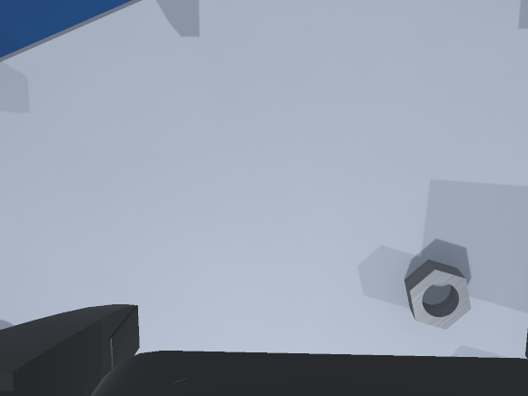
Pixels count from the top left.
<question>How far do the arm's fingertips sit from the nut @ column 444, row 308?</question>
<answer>The nut @ column 444, row 308 is 0.117 metres away.</answer>
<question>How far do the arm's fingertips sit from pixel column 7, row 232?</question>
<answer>Pixel column 7, row 232 is 0.172 metres away.</answer>
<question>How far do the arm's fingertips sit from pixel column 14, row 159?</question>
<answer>Pixel column 14, row 159 is 0.170 metres away.</answer>
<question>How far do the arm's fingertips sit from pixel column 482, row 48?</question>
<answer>Pixel column 482, row 48 is 0.147 metres away.</answer>
